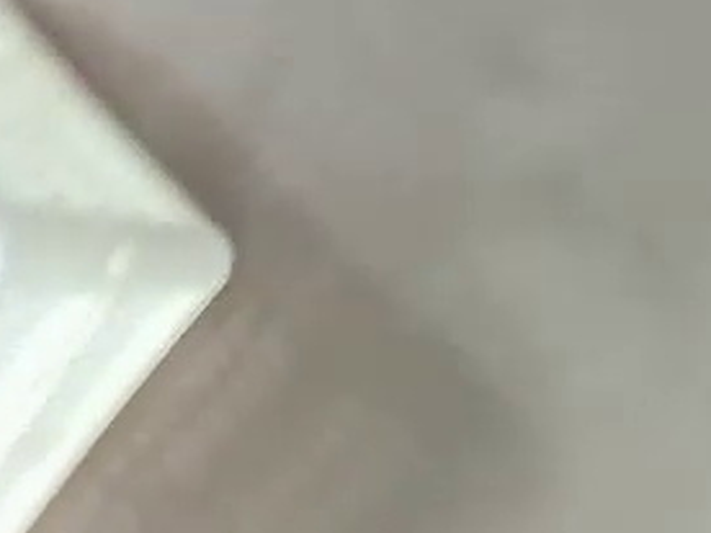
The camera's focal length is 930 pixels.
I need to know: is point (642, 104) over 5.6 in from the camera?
yep

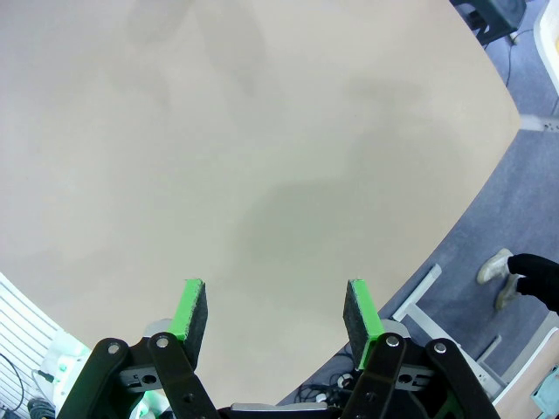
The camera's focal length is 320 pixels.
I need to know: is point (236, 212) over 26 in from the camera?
nope

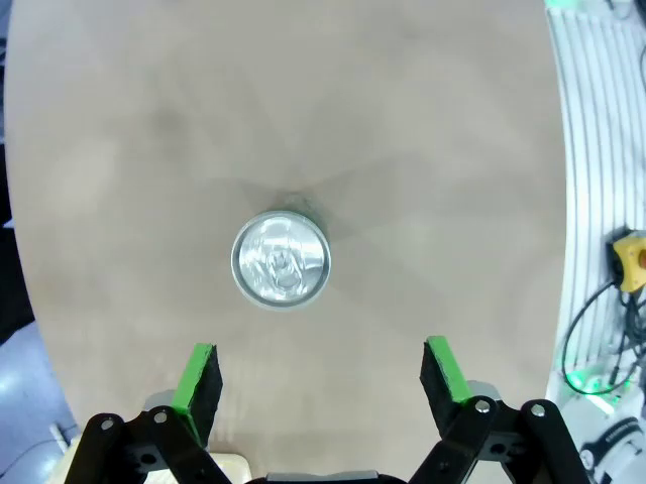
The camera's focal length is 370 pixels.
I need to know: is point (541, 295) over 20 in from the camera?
nope

